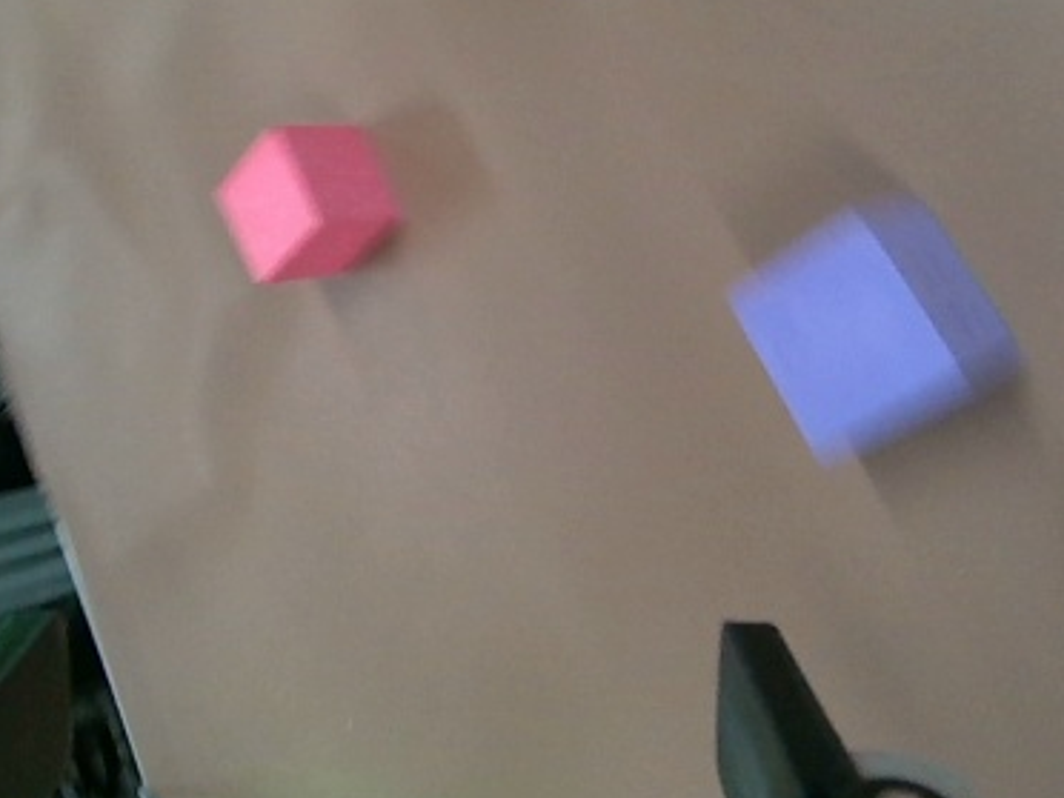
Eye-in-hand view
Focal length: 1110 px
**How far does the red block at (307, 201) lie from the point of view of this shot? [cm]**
54.6 centimeters

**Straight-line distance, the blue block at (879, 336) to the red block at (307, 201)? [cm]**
28.7 centimeters

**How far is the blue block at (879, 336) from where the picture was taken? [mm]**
362 millimeters

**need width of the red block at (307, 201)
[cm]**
8.4 centimeters

